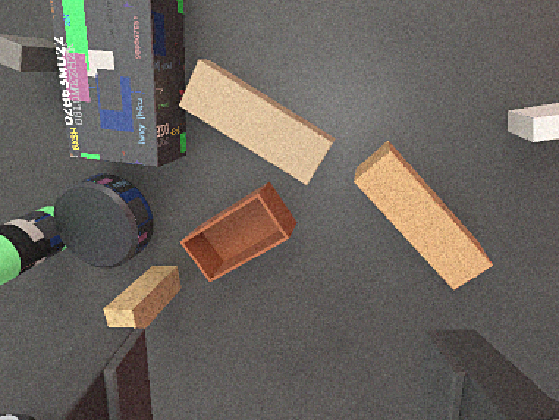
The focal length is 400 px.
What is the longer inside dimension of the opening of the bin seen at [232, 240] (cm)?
8.1 centimeters.
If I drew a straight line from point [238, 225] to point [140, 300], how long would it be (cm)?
10.6 centimeters.
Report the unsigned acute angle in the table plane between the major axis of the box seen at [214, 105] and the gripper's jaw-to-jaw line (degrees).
29°.
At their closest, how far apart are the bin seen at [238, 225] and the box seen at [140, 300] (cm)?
4.5 centimeters.
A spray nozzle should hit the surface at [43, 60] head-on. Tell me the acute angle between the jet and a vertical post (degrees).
90°.
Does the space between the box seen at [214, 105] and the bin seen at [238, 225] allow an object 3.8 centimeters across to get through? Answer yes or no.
No.
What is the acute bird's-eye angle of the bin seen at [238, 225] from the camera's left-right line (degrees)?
34°.
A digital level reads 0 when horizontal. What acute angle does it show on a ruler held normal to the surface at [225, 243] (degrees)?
90°.
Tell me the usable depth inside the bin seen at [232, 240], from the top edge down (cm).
3.5 centimeters.
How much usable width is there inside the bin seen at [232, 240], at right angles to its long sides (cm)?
3.9 centimeters.
